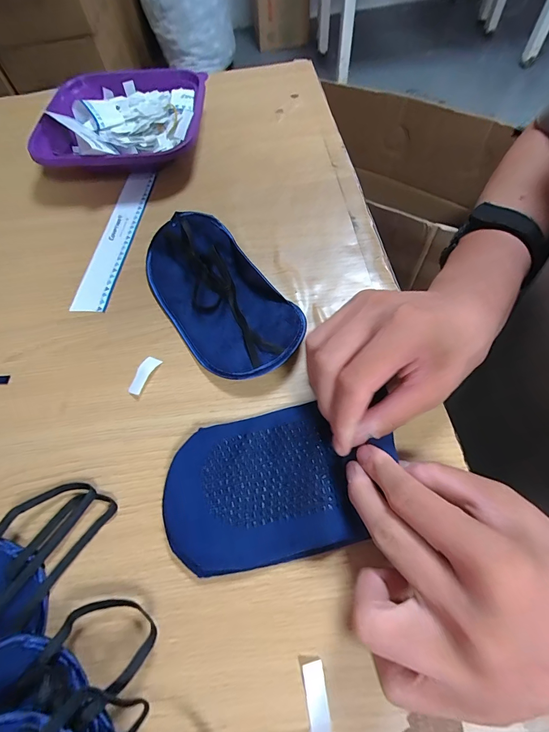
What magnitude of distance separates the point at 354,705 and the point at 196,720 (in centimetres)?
8.0

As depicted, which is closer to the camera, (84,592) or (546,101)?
(84,592)

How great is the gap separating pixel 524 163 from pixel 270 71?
1.263 ft

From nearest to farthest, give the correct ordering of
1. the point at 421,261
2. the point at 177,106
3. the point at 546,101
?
the point at 177,106 → the point at 421,261 → the point at 546,101

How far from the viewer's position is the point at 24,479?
0.239 meters

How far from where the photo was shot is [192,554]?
206 millimetres

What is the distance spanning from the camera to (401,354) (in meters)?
0.183

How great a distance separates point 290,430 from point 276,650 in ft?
0.383

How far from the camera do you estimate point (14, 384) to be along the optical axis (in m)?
0.273

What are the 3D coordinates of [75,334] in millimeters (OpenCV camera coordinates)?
(-171, -28, 292)

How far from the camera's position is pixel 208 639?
0.198 meters

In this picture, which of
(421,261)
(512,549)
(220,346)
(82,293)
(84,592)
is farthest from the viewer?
(421,261)

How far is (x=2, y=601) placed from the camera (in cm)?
20.1

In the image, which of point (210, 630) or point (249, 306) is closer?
point (210, 630)

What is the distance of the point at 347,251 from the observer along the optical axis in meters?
0.322

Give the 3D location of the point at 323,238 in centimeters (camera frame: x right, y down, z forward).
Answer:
(4.8, -12.5, 33.1)

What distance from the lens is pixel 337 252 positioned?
0.323 meters

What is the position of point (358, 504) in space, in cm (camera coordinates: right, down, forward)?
(4.6, 7.5, 19.4)

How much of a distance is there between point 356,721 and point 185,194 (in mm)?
427

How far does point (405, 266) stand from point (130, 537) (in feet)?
2.209

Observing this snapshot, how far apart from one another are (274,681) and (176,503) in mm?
103

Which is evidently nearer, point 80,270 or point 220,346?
point 220,346

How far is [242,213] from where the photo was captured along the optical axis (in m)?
0.353
